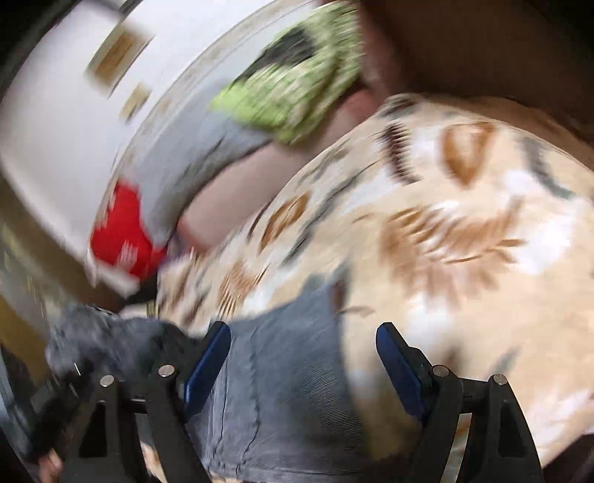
Work out how far the spot at pixel [233, 198] is from the camera's viewpoint.
(1) 662 mm
(2) 334 mm
(1) 662 mm
Distance of the spot at pixel [304, 181] from the lens?
(1) 525 mm
(2) 745 mm
(1) 525 mm
From this vantage point, how far off is the spot at pixel [482, 233]?
(1) 158 mm
(2) 94 mm
(1) 158 mm
What's the camera depth reading for the spot at pixel [429, 138]?
(1) 289 mm
(2) 73 mm
(3) 574 mm
(4) 145 mm
(1) 289 mm
Work out whether the spot at pixel [180, 81] or the spot at pixel [431, 256] is the more distant one.
(1) the spot at pixel [431, 256]
(2) the spot at pixel [180, 81]
(2) the spot at pixel [180, 81]
Guess how far the spot at pixel [377, 165] is from the lens.
(1) 553 mm
(2) 219 mm
(3) 348 mm
(3) 348 mm
What's the length of the vector from the spot at pixel [429, 138] to the spot at pixel [180, 81]?
(1) 1341 mm
(2) 912 mm
(2) 912 mm
